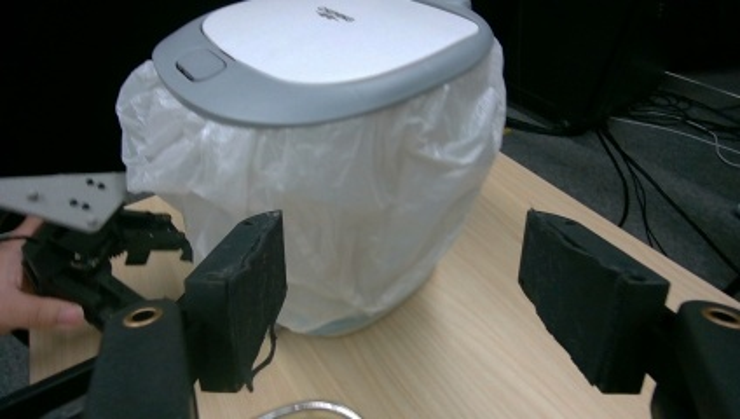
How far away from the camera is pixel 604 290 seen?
0.070 meters

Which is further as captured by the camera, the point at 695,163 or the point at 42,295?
the point at 695,163

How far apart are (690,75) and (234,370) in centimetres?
242.1

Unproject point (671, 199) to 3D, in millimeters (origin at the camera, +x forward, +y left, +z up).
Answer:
(1380, -1106, 33)

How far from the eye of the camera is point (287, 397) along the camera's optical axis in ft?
1.057

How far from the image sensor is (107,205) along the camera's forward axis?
0.855 ft

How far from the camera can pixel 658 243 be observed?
1.236m

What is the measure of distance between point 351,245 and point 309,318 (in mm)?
94

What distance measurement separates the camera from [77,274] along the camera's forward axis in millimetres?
275

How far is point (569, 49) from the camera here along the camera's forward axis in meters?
1.493

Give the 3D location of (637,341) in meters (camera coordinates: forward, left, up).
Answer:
(0.068, -0.049, -0.024)

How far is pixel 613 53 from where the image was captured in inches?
55.43

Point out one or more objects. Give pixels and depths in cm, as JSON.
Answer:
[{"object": "bin", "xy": [332, 166], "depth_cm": 19.2}]

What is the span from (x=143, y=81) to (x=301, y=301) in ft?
0.601

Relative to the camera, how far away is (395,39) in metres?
0.228

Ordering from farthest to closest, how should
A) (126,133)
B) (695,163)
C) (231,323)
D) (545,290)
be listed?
(695,163) → (126,133) → (545,290) → (231,323)

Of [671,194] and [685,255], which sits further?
[671,194]

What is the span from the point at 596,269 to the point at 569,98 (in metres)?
1.800
